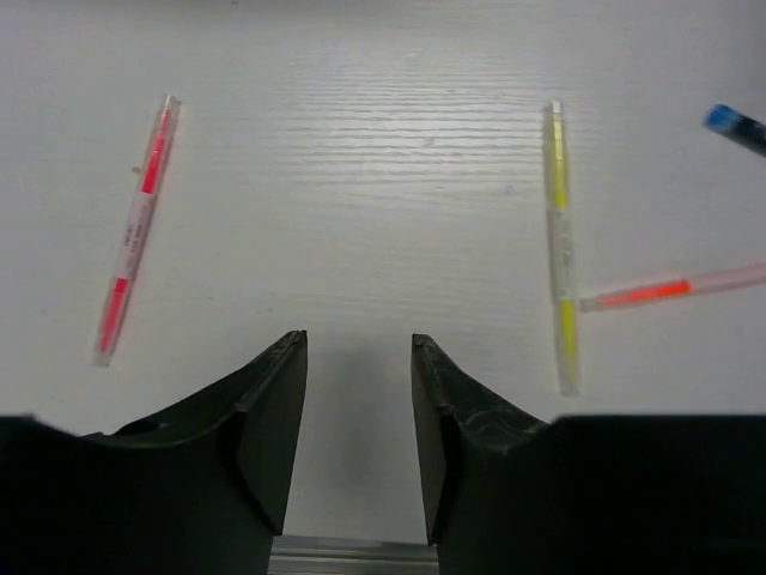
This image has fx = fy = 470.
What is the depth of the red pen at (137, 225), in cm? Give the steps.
Physical size ≈ 15.6 cm
Endpoints: (99, 364), (173, 96)
Apparent size = √((173 - 99)² + (364 - 96)²) = 278 px
Depth = focal length · physical size / apparent size = 470 · 15.6 / 278 = 26.4 cm
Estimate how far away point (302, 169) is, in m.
0.25
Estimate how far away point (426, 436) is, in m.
0.10
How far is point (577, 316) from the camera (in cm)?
25.2
